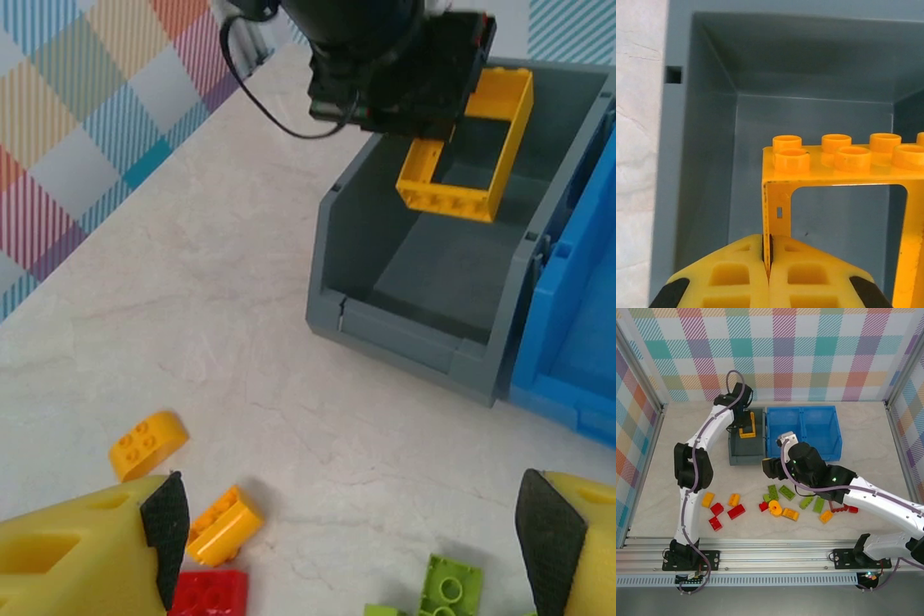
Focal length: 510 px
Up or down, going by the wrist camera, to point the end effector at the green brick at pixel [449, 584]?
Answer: I'd say down.
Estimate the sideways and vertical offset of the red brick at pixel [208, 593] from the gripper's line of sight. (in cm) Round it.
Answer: Needs 9 centimeters left and 24 centimeters down to point at the red brick at pixel [208, 593].
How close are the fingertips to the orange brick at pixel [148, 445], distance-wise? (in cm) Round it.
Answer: Approximately 35 centimeters.
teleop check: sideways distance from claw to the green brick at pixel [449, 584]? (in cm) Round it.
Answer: From here, 6 centimeters right.
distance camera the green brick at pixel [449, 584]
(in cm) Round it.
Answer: Roughly 29 centimeters.
